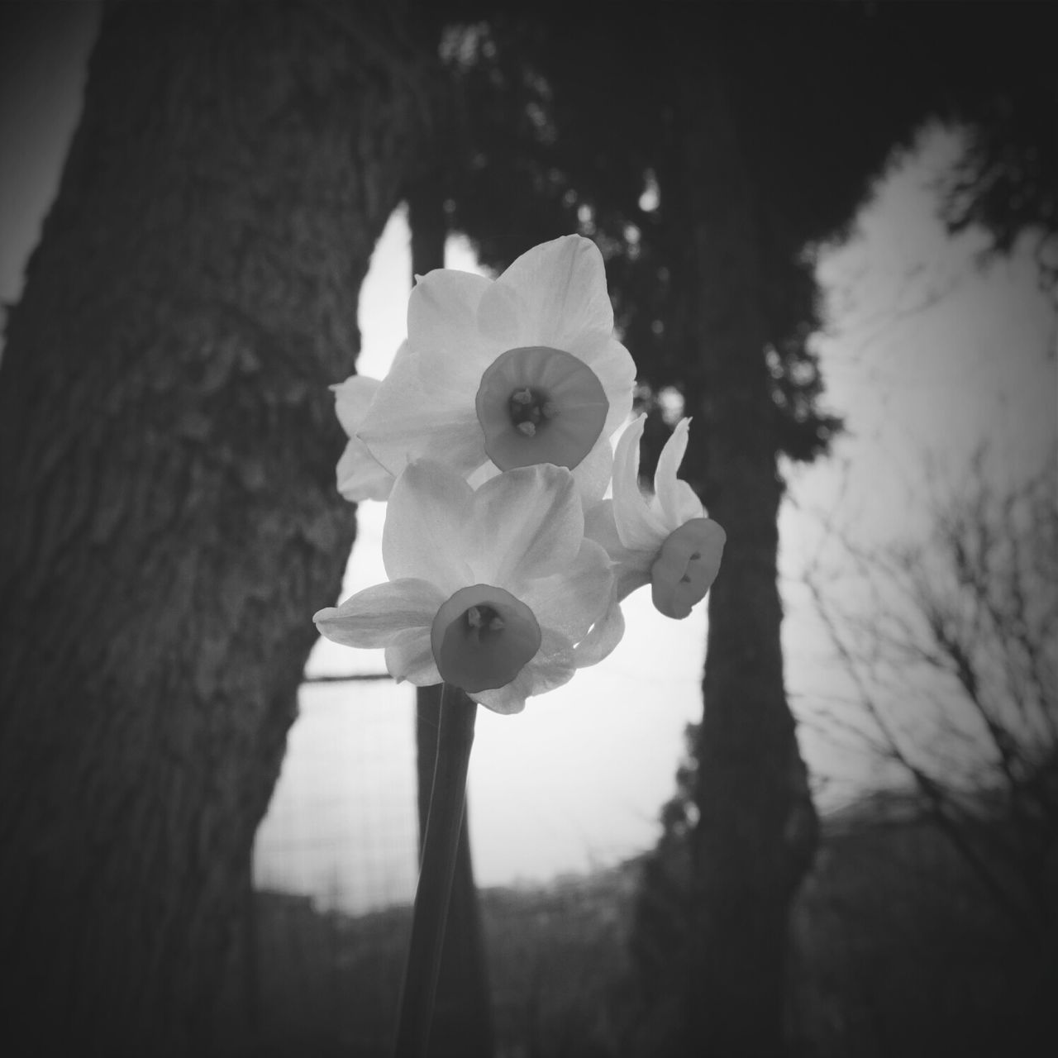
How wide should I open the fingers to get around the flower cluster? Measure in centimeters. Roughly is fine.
approx. 6 cm
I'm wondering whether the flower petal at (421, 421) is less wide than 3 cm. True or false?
true
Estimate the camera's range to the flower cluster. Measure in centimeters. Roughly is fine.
approx. 9 cm
